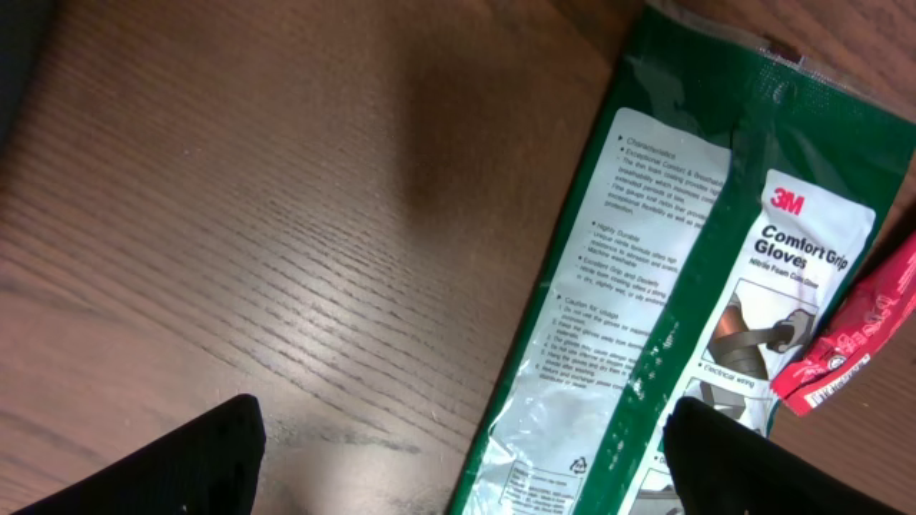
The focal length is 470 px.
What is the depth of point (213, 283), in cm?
19.6
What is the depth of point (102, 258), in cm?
19.2
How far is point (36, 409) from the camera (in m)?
0.204
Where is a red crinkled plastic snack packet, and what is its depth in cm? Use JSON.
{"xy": [873, 314], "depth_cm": 20.2}
